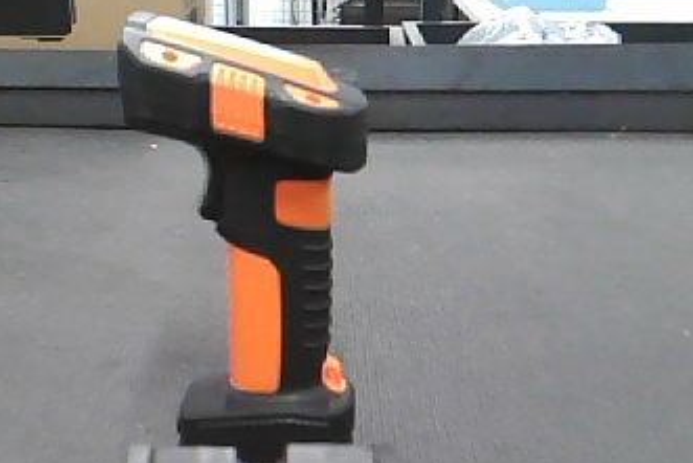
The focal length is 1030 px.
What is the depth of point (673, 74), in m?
0.974
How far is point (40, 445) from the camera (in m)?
0.462
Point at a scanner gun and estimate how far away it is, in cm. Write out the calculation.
Location: (260, 225)
Endpoints: (242, 38), (242, 441)
Apparent size = 441 - 38 = 403 px
Real size ≈ 16.7 cm
Depth = focal length * real size / apparent size = 1030 * 16.7 / 403 = 42.7 cm
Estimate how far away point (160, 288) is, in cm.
63.8
